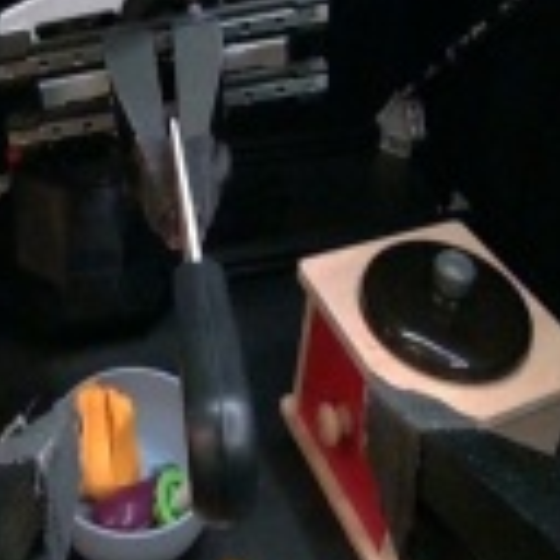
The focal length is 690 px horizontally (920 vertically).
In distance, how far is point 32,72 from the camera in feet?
1.041

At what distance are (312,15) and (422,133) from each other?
0.579m

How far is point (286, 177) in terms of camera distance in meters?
0.817

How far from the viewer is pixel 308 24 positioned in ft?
1.099

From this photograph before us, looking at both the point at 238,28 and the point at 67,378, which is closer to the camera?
the point at 238,28

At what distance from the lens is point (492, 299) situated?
489mm

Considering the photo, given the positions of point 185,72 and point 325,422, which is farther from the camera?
point 325,422

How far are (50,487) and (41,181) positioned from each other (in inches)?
19.50

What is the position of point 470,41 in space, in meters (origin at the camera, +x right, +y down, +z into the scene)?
(0.205, -0.194, 0.794)

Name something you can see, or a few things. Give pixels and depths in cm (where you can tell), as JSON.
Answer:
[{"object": "red wooden box", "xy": [435, 374], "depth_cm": 44.8}, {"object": "cleaver", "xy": [220, 400]}, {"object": "grey bowl", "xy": [137, 549], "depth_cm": 41.5}]

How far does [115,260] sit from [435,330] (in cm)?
29.0

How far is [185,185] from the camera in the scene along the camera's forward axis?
9.92 inches

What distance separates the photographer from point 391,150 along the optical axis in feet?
2.952

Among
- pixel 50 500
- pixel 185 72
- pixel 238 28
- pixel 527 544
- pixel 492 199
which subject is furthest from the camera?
pixel 492 199

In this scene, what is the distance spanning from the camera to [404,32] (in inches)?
34.50

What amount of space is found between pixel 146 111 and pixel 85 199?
33.1cm

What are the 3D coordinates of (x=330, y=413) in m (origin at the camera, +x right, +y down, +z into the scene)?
(0.034, 0.070, 0.483)

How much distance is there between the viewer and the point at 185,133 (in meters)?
0.264
